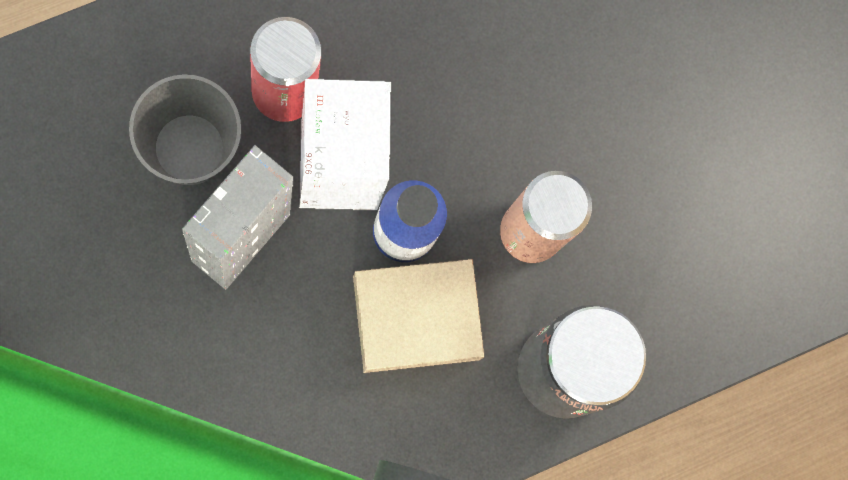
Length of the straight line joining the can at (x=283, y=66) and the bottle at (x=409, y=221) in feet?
approx. 0.5 ft
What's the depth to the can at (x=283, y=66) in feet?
approx. 4.3 ft
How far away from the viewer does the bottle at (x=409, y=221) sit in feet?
approx. 4.2 ft
